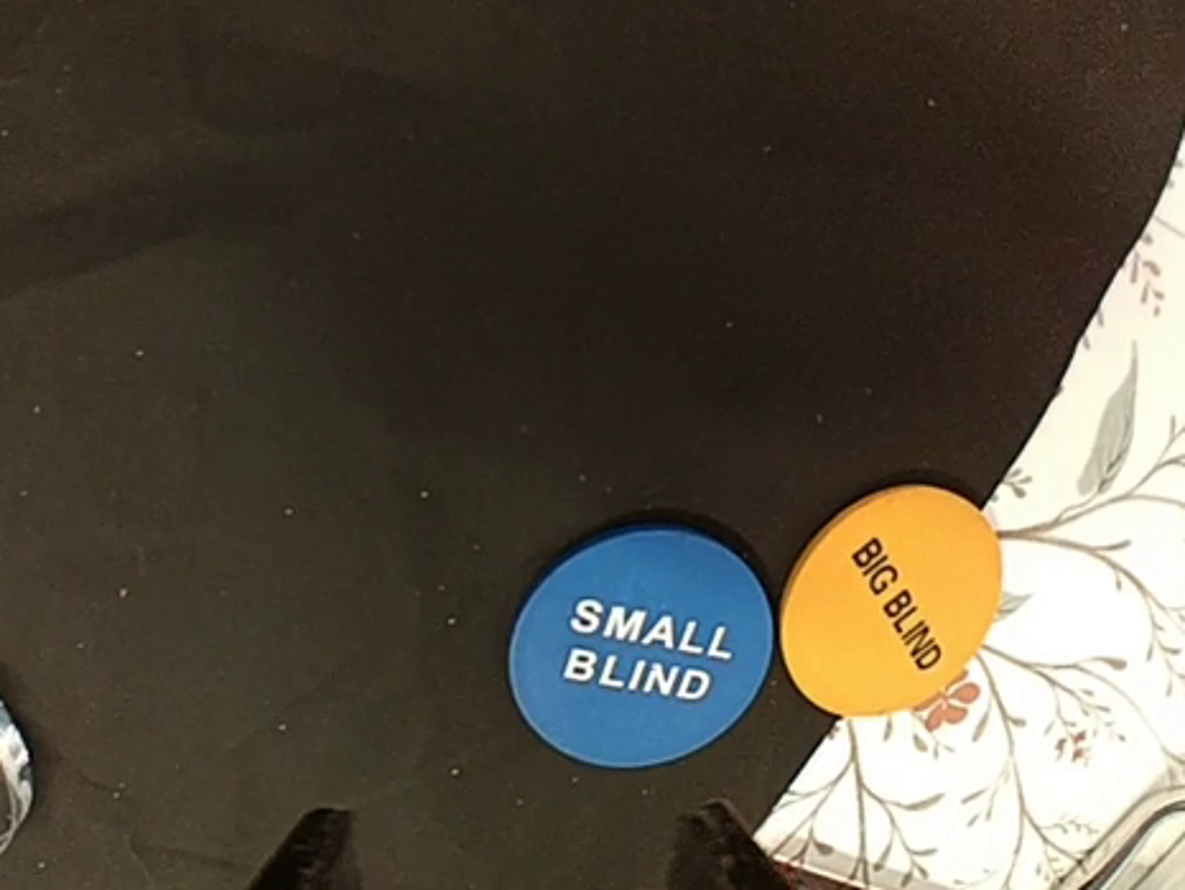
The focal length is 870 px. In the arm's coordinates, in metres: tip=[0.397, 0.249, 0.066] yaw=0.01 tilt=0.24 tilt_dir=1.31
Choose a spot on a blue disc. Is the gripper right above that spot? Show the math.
Blue disc: at (640, 654)
Going straight down, the gripper lands at: (492, 636)
Error right in the picture ≈ 0.026 m
Error up in the picture ≈ -0.004 m
Picture right, in the arm's axes = (cos(yaw), sin(yaw)) = (cos(0.01), sin(0.01)) = (1.000, 0.010)
Picture up, in the arm's axes = (-sin(yaw), cos(yaw)) = (-0.010, 1.000)
Move = error right · picture right + error up · picture up = 0.026 · (1.000, 0.010) + (-0.004) · (-0.010, 1.000) = (0.026, -0.004) m
Target = tip + move = (0.397, 0.249) + (0.026, -0.004) = (0.423, 0.245) m
Distance to move = √(0.026² + (-0.004)²) = 0.026 m
Lined up (within 0.02 m)? 0.026 ≥ 0.02, so no
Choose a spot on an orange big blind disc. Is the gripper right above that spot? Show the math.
Orange big blind disc: at (890, 608)
Going straight down, the gripper lands at: (492, 636)
Error right in the picture ≈ 0.075 m
Error up in the picture ≈ -0.001 m
Picture right, in the arm's axes = (cos(yaw), sin(yaw)) = (cos(0.01), sin(0.01)) = (1.000, 0.010)
Picture up, in the arm's axes = (-sin(yaw), cos(yaw)) = (-0.010, 1.000)
Move = error right · picture right + error up · picture up = 0.075 · (1.000, 0.010) + (-0.001) · (-0.010, 1.000) = (0.075, 0.000) m
Target = tip + move = (0.397, 0.249) + (0.075, 0.000) = (0.472, 0.249) m
Distance to move = √(0.075² + 0.000²) = 0.075 m
Lined up (within 0.02 m)? 0.075 ≥ 0.02, so no
